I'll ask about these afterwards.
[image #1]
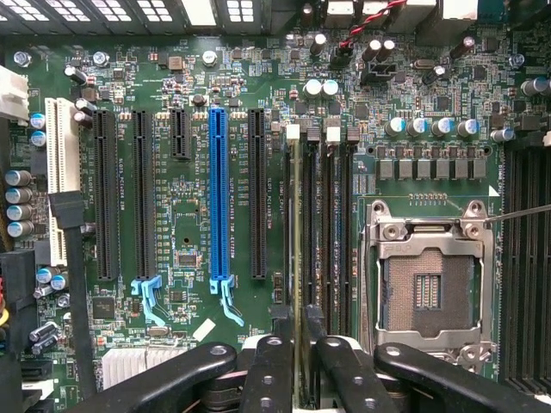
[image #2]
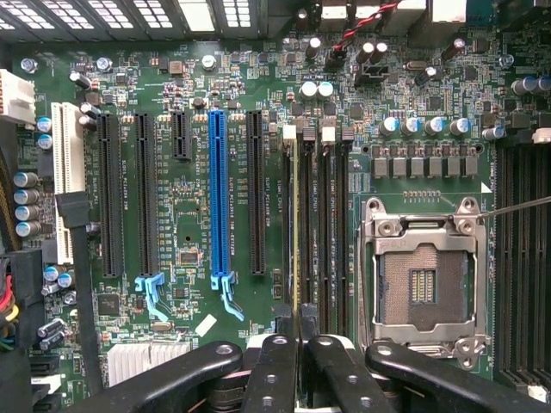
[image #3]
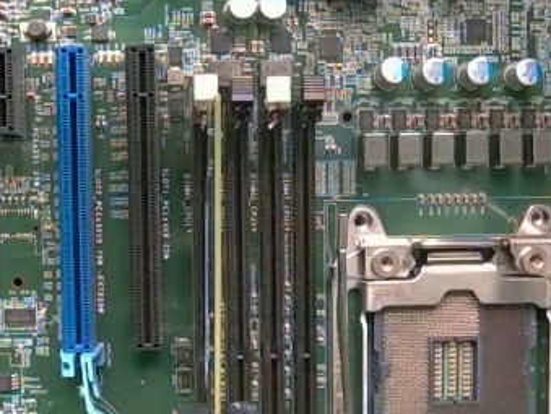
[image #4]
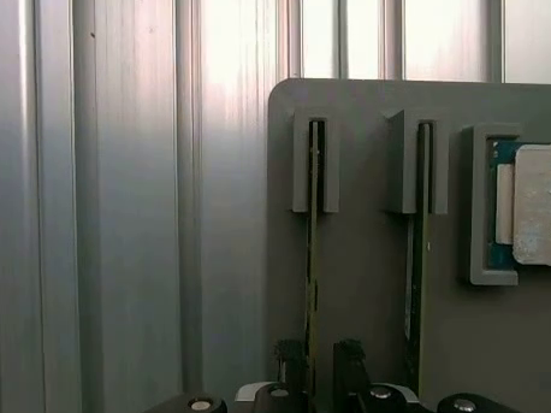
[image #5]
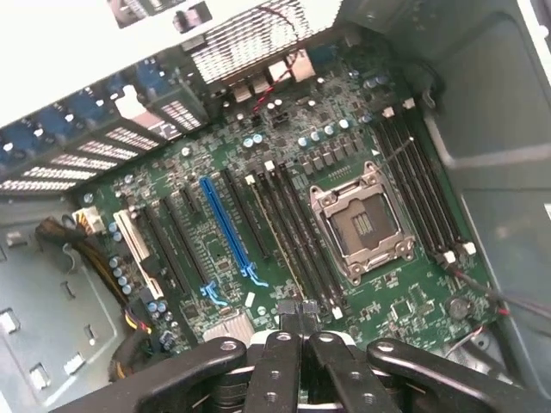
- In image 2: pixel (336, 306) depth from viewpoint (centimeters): 20
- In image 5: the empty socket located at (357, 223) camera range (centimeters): 32
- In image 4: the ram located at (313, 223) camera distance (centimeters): 16
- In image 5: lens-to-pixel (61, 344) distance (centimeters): 23
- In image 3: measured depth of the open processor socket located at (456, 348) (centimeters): 21
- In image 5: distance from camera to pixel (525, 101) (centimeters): 21
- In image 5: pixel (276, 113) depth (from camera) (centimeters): 31
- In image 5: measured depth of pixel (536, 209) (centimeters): 23
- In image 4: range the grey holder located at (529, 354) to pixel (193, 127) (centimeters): 16
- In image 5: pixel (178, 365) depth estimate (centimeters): 9
